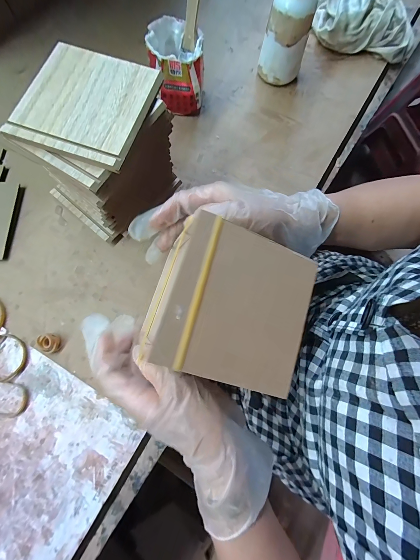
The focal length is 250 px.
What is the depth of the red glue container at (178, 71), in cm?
33.4
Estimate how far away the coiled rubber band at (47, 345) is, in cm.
27.7
